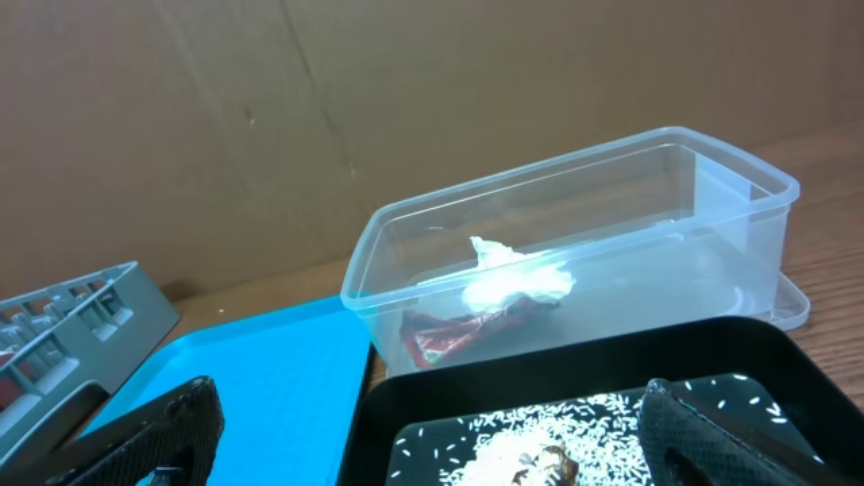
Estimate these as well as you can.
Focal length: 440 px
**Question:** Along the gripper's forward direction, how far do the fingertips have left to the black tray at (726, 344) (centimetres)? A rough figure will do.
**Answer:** ~15 cm

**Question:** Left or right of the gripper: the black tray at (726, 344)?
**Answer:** right

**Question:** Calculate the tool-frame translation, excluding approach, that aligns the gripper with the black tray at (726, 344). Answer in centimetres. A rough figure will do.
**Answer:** right: 19 cm; down: 10 cm

